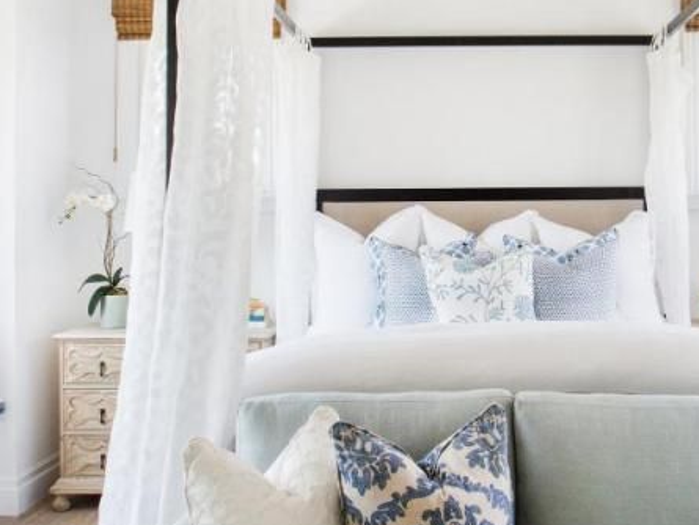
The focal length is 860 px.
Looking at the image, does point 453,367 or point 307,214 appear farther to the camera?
point 307,214

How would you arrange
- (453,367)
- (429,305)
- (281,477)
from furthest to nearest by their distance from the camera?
1. (429,305)
2. (453,367)
3. (281,477)

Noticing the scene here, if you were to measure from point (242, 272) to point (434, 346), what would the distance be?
1.75ft

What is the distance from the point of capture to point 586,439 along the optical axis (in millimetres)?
1941

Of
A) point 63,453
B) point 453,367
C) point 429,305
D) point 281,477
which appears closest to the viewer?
point 281,477

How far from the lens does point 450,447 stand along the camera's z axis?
6.12 ft

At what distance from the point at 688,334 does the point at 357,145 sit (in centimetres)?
220

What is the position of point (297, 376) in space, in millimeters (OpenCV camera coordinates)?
(-123, 286, 2272)

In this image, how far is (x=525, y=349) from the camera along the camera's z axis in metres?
2.23

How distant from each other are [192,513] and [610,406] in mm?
936

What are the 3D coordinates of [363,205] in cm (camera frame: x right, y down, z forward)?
(8, -27, 405)

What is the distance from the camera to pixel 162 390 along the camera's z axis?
214 cm

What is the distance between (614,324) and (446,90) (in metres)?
1.99

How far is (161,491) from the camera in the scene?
213 centimetres

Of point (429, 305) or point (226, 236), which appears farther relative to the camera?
point (429, 305)

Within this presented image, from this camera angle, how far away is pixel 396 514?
5.64ft

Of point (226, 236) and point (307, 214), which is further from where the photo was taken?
point (307, 214)

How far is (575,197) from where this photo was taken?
3.85 metres

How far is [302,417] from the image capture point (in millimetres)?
2076

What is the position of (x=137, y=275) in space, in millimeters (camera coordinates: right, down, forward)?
(-513, 26, 2225)

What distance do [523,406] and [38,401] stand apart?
106 inches

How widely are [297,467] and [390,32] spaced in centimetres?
275

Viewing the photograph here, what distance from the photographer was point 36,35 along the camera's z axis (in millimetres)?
3939
